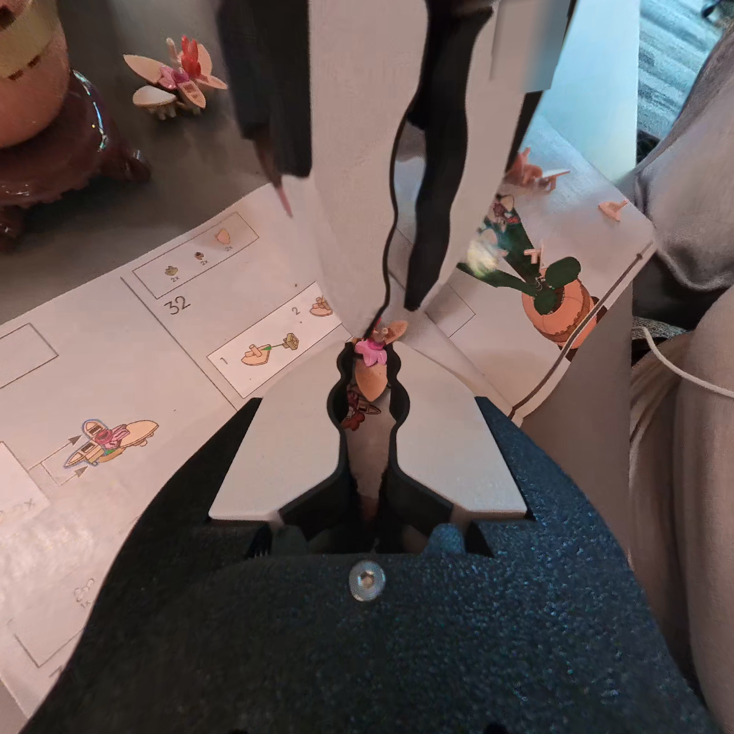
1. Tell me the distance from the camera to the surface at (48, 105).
around 10.6 cm
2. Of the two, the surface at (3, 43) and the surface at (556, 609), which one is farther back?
the surface at (3, 43)
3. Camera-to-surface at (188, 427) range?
around 12.4 cm
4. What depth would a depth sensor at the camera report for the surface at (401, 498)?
around 7.2 cm
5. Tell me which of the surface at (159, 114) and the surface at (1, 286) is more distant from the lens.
the surface at (159, 114)
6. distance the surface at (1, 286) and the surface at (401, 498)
around 17.5 cm
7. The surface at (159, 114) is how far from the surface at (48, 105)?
around 6.3 cm
